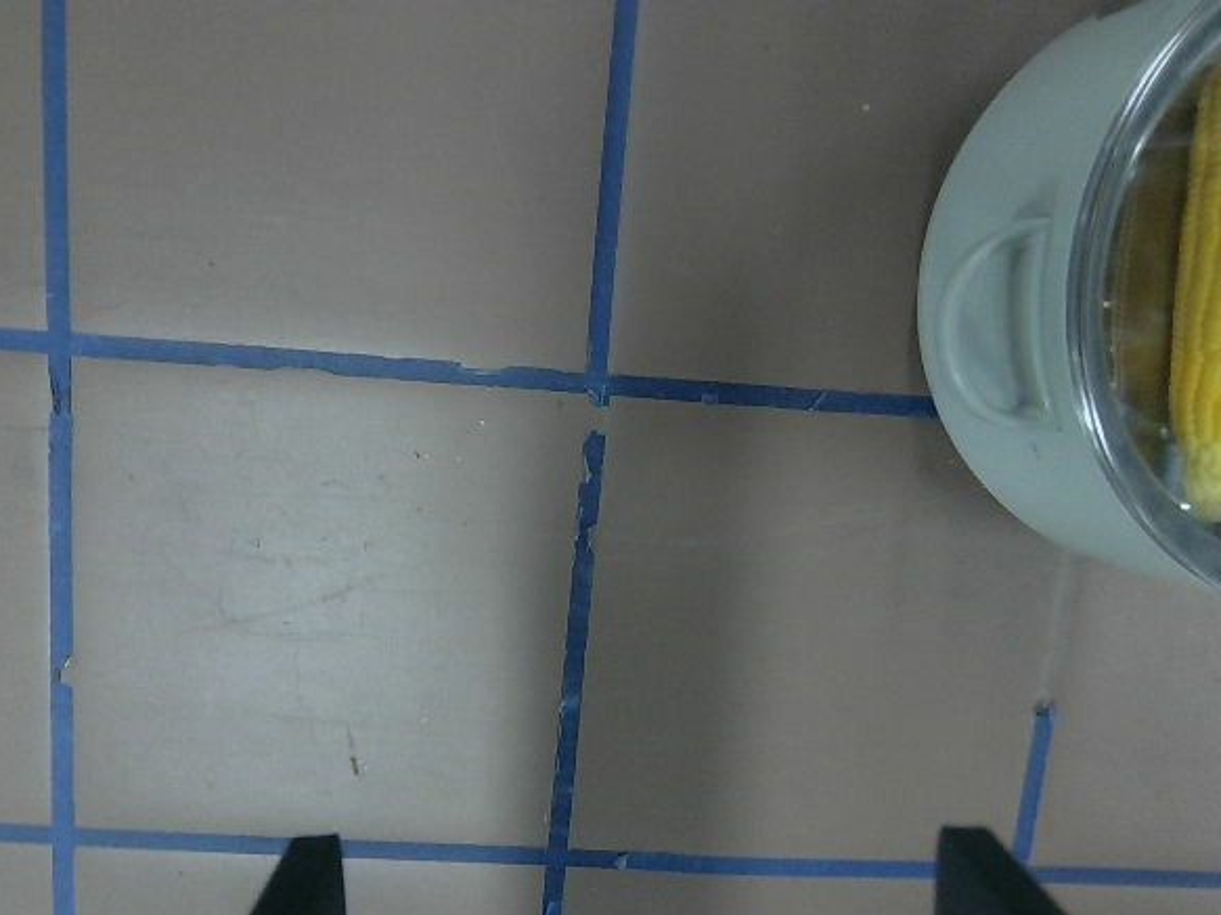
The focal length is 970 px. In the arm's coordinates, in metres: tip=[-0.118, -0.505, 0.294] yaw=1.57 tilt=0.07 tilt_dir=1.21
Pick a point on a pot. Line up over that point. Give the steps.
Pot: pixel (1012, 398)
Where the gripper would land: (545, 541)
Error right in the image ≈ 0.163 m
Error up in the image ≈ 0.066 m
Image right, in the arm's axes = (cos(yaw), sin(yaw)) = (cos(1.57), sin(1.57)) = (0.001, 1.000)
Image up, in the arm's axes = (-sin(yaw), cos(yaw)) = (-1.000, 0.001)
Move = error right · image right + error up · image up = 0.163 · (0.001, 1.000) + 0.066 · (-1.000, 0.001) = (-0.066, 0.163) m
New position = tip + move = (-0.118, -0.505) + (-0.066, 0.163) = (-0.184, -0.342) m
Distance to move = √((-0.066)² + 0.163²) = 0.176 m
Lined up before the move (within 0.02 m)? 0.176 ≥ 0.02, so no
